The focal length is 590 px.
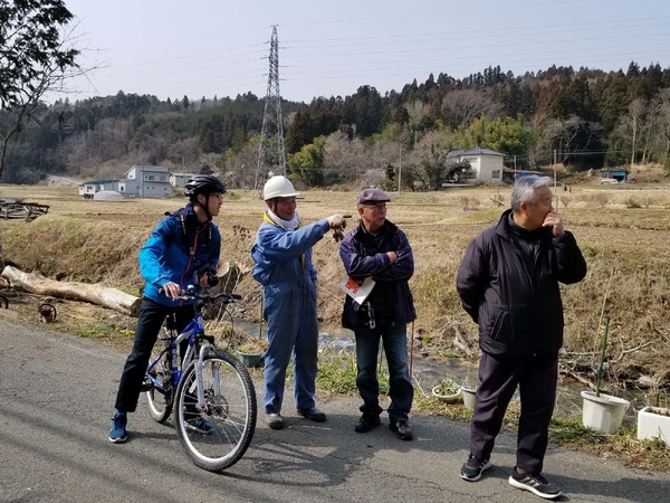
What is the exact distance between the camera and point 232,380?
3.93m

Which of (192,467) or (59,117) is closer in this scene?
(192,467)

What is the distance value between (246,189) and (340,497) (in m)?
64.7

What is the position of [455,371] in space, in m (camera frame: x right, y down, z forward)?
(2.03, 2.03, 10.03)

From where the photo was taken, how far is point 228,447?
3922 millimetres

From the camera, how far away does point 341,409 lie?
4.96 metres

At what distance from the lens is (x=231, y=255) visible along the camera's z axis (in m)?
16.1

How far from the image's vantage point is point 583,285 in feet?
37.8

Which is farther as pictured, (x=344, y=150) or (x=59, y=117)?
(x=344, y=150)

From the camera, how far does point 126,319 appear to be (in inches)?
353

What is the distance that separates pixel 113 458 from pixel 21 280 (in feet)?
26.9

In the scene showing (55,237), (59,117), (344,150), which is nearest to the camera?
(59,117)

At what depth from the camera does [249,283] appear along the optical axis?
47.6 ft

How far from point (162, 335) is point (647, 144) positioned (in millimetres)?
67921

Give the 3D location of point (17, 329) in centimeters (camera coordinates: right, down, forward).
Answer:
(-400, 98, 745)

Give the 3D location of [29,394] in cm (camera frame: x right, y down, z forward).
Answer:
(-262, 122, 508)

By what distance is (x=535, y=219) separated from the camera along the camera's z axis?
137 inches

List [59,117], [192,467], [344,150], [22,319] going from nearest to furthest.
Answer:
[192,467], [22,319], [59,117], [344,150]

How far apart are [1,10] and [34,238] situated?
10483mm

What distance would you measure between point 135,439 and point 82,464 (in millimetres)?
469

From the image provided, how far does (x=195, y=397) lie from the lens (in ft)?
13.1

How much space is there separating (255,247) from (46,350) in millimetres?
3438

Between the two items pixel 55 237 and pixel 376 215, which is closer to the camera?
pixel 376 215
